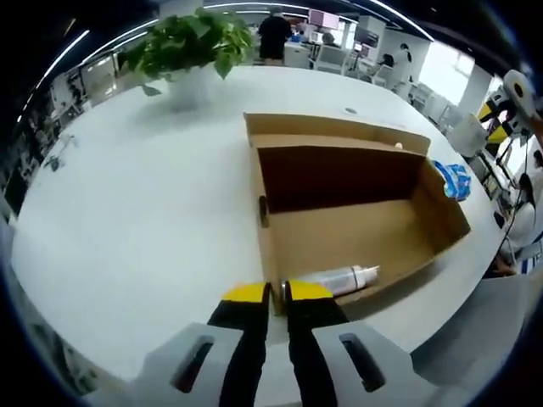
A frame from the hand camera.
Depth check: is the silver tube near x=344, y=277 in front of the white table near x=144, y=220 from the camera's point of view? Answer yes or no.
Yes
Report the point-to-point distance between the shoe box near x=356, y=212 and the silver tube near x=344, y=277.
Roughly 11.7 cm
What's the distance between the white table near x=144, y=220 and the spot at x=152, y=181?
Roughly 7.8 cm
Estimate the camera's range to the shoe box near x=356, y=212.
Roughly 25.0 cm
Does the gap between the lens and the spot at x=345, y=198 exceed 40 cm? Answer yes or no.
No
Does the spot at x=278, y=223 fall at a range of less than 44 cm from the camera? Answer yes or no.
Yes
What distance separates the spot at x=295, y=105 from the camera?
Roughly 45.4 cm
